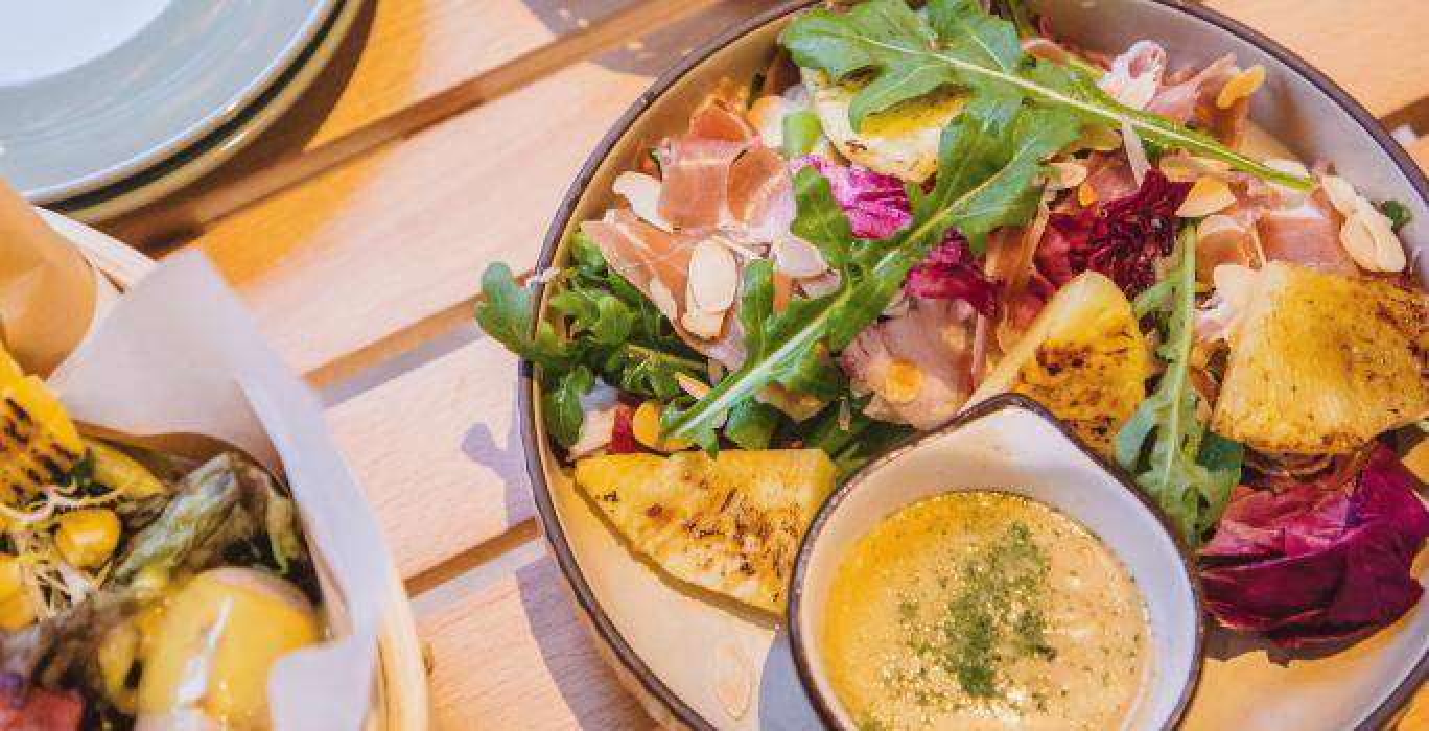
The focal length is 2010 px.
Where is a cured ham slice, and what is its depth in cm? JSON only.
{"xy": [663, 276], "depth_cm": 52.3}
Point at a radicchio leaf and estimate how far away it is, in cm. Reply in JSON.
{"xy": [1116, 237], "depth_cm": 52.3}
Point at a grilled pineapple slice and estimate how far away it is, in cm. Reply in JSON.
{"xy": [715, 512], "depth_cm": 50.9}
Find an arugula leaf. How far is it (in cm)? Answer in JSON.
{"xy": [880, 270], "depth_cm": 50.6}
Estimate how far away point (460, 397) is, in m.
0.556
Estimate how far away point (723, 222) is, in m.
0.535
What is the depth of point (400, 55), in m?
0.605
